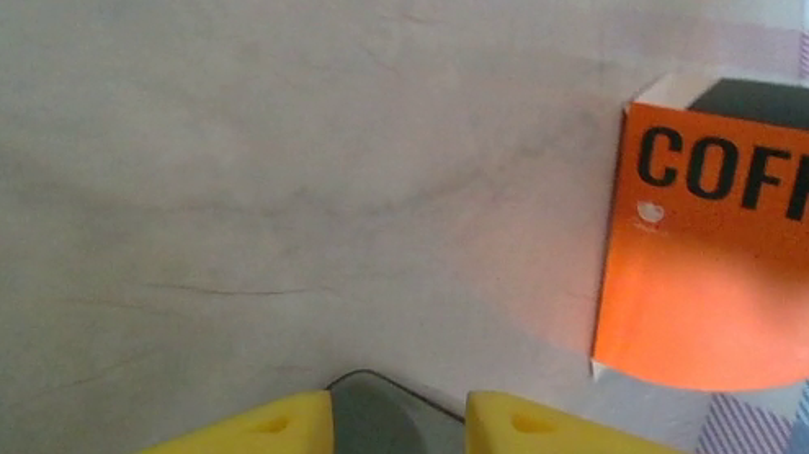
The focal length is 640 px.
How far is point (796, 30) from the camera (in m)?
0.526
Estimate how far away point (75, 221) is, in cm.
8.0
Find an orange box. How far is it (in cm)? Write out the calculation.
Position in the image: (768, 213)
Edges: (751, 388), (791, 87)
Apparent size = √((791 − 751)² + (388 − 87)²) = 304 px
Real size ≈ 10.9 cm
Depth = focal length × real size / apparent size = 640 × 10.9 / 304 = 22.9 cm
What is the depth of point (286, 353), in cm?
11.8
